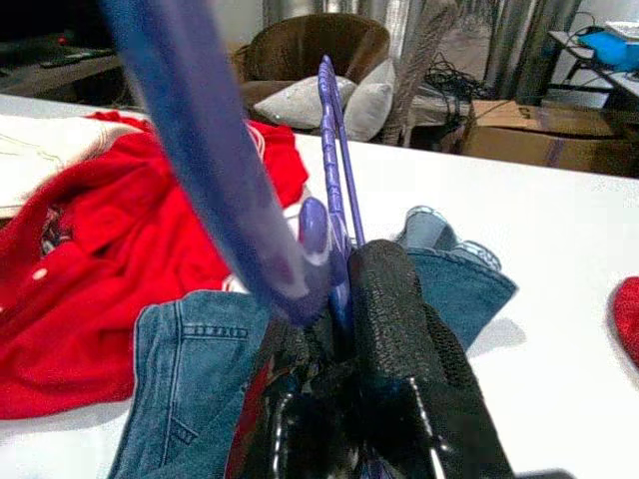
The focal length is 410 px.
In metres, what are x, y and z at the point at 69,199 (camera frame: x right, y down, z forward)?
(-0.253, -0.036, 0.403)

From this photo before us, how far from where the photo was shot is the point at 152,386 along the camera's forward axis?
0.276 m

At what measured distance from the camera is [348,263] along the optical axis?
8.5 centimetres

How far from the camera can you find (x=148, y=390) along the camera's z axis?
274 mm

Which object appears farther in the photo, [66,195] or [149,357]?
[66,195]

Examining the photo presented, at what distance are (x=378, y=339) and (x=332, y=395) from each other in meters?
0.011

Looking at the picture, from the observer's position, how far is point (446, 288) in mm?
345

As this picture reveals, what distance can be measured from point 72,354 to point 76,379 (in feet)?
0.081

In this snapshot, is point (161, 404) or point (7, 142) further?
point (7, 142)

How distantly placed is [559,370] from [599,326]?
0.251ft

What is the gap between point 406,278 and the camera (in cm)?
7.5

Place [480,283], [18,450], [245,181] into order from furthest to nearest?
1. [480,283]
2. [18,450]
3. [245,181]

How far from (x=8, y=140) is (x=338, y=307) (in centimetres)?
51.5

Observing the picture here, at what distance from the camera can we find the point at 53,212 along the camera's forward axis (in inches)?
15.42

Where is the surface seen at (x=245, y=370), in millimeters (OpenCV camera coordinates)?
(-54, 96, 286)

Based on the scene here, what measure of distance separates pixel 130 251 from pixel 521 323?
37.4cm

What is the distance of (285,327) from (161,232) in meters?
0.359

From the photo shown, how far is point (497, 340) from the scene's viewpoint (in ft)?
1.192

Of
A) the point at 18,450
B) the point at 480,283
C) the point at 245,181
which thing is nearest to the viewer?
the point at 245,181

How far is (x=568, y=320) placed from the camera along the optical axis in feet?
1.247

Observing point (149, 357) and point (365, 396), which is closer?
point (365, 396)

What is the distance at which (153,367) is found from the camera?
0.283 meters

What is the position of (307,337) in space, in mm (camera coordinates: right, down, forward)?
(-2, 17, 65)
